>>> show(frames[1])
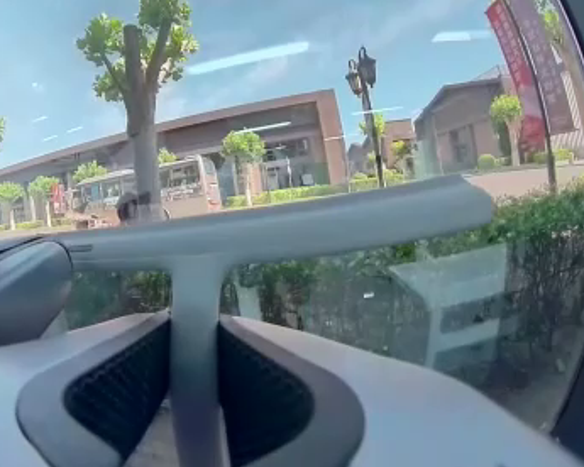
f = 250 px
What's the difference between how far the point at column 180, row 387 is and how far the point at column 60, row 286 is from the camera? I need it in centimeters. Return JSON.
{"estimate_cm": 2.2}

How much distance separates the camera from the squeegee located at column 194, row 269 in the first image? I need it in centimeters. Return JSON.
{"estimate_cm": 10.4}

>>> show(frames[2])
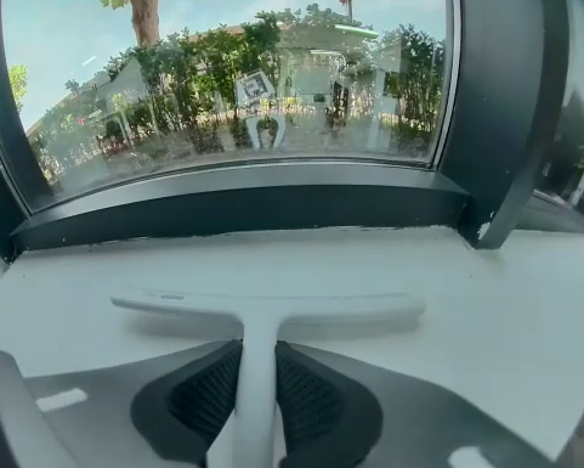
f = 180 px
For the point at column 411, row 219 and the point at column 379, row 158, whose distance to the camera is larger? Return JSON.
{"estimate": "point at column 379, row 158"}

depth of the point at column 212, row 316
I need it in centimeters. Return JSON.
{"estimate_cm": 10.6}

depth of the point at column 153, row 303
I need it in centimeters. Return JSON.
{"estimate_cm": 10.1}

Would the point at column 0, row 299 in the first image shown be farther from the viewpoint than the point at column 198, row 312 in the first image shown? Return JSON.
{"estimate": false}

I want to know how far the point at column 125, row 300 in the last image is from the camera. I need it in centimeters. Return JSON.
{"estimate_cm": 9.9}

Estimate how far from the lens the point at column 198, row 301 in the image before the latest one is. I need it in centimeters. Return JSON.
{"estimate_cm": 10.2}

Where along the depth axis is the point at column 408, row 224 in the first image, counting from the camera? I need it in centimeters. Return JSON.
{"estimate_cm": 11.9}

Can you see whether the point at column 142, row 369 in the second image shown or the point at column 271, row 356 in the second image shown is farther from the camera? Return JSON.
{"estimate": "point at column 271, row 356 in the second image shown"}

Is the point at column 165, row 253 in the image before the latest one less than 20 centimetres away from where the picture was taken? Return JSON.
{"estimate": true}

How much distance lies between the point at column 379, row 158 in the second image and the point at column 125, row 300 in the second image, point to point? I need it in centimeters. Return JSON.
{"estimate_cm": 32.8}

